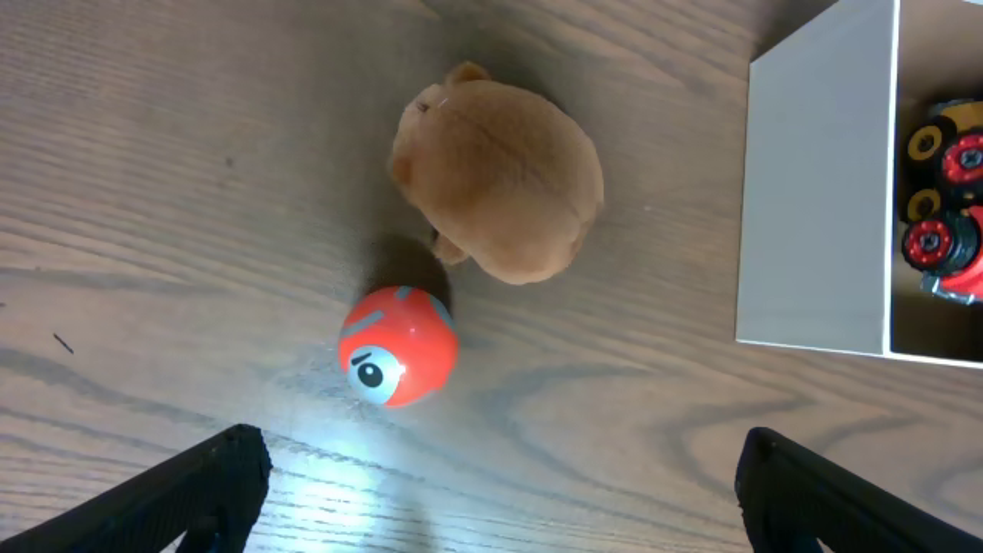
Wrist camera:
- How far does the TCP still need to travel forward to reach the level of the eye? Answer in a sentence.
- The along-axis distance from the fingertips to the eye works out to 4.4 inches.
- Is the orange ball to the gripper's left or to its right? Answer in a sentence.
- With the gripper as reference, the orange ball sits to the left.
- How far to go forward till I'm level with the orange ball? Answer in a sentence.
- In the gripper's forward direction, the gap from the tips to the orange ball measures 4.6 inches.
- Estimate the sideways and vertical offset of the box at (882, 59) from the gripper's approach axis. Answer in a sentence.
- In the gripper frame, pointing the fingers straight at the box at (882, 59) calls for a shift of 7.0 inches right and 2.5 inches up.
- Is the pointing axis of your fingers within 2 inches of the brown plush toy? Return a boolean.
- true
